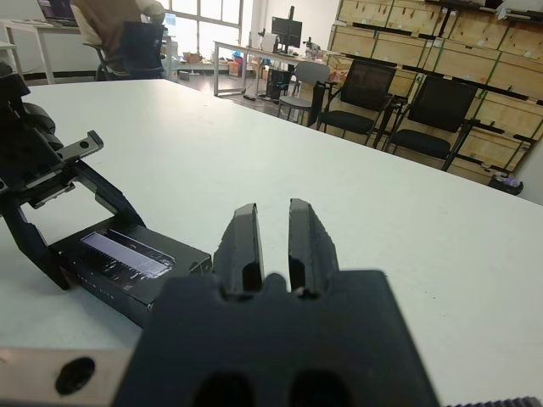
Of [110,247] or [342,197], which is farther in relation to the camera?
[342,197]

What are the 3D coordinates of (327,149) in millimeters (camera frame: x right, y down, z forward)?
(106, -152, 564)

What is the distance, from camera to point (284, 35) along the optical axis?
334.2 cm

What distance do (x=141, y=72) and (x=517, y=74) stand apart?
281.1cm

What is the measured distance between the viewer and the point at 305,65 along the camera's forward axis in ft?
7.659

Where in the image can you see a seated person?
(111,25)

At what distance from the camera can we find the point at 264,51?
315.6 cm

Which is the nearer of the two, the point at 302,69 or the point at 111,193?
the point at 111,193

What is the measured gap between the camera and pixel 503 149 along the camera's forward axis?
78.95 inches

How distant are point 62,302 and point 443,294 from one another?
1.054 ft

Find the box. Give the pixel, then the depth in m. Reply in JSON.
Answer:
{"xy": [106, 287], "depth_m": 0.167}

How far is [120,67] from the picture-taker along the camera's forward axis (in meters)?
1.733

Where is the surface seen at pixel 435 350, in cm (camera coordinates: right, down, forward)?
(12.0, 10.3, 19.3)

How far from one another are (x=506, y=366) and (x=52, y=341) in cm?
32.3

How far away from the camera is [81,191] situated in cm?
28.2

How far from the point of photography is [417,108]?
2105mm

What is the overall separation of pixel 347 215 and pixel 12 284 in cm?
33.2

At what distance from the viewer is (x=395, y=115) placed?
2.229 metres

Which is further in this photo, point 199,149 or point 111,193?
point 199,149
